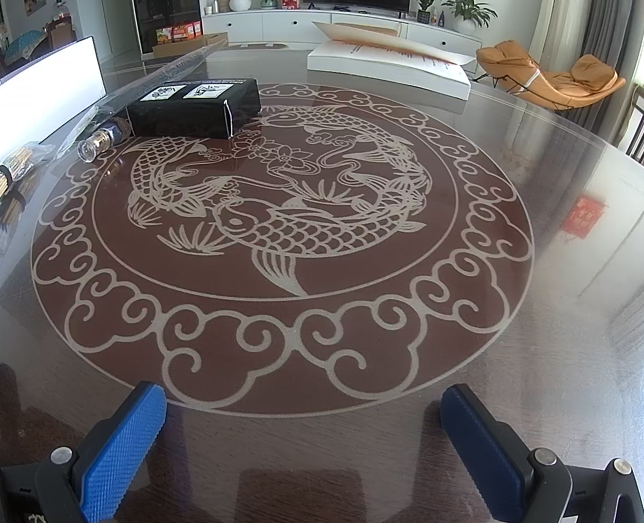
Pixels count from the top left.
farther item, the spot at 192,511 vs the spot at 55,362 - The spot at 55,362.
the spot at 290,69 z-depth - 15 inches.
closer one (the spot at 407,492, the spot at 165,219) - The spot at 407,492.
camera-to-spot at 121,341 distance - 5 inches.
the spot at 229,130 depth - 9 inches.
